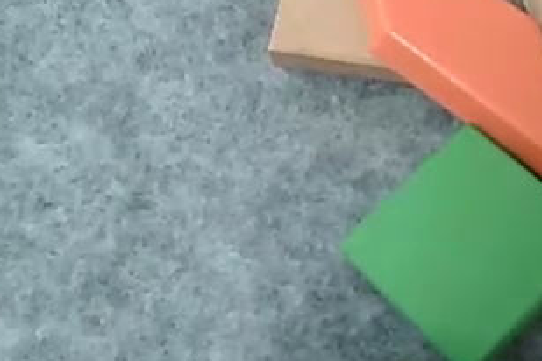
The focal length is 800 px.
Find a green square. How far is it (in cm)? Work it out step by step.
Location: (476, 247)
Edge pixels: (402, 315), (539, 179)
Apparent span = sqrt((539 - 402)^2 + (315 - 179)^2) = 193 px
Physical span: about 3.3 cm
Depth = focal length * physical span / apparent span = 800 * 3.3 / 193 = 13.7 cm
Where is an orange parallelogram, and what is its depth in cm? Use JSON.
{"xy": [460, 39], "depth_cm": 14.6}
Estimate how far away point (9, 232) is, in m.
0.16
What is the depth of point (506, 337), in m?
0.13
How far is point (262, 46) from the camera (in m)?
0.17
